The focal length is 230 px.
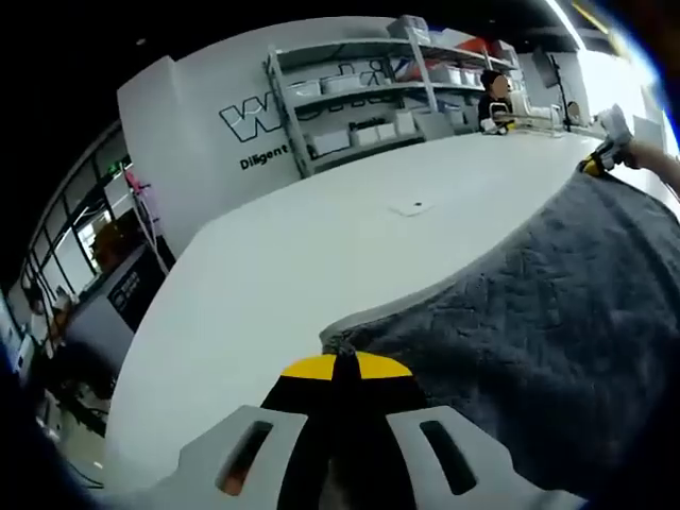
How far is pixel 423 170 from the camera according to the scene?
45.2 centimetres

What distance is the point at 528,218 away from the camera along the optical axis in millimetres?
189

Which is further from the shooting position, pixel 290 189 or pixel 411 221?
pixel 290 189

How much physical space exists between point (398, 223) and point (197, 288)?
0.300 meters

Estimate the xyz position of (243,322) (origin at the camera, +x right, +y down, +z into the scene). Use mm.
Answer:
(-94, 62, 189)

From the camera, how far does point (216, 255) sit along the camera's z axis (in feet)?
1.239

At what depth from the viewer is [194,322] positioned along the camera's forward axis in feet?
0.689

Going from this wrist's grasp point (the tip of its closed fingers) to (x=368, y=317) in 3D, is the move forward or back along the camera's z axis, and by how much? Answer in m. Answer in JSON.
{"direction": "forward", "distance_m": 0.037}

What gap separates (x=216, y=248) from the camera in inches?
16.54

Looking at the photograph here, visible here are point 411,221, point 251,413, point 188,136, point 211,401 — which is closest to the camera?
point 251,413

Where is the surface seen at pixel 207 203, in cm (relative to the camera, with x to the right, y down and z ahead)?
(-143.6, -55.4, 201.2)

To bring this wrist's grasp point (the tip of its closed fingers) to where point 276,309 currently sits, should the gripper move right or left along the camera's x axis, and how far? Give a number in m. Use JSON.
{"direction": "left", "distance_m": 0.058}

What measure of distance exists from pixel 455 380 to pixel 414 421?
2.23 inches

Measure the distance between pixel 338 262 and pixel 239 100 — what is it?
2530mm

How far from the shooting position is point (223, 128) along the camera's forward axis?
1.835 meters

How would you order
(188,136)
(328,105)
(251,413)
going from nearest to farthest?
(251,413), (188,136), (328,105)

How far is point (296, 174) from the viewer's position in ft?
7.659

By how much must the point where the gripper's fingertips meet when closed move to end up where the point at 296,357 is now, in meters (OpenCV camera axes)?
(-0.030, 0.018, 0.016)

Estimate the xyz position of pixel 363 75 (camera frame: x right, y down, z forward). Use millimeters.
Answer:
(245, -2246, 2140)

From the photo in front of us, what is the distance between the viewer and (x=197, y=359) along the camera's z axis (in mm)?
159

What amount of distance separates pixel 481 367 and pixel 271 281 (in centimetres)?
21.5

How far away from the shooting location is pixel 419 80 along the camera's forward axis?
217.8 centimetres

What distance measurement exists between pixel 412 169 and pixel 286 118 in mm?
2163

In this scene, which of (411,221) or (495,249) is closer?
(495,249)

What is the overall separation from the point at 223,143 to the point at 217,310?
2.363 m

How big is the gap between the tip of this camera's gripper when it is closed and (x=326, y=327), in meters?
0.035

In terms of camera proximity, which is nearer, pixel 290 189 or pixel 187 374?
pixel 187 374
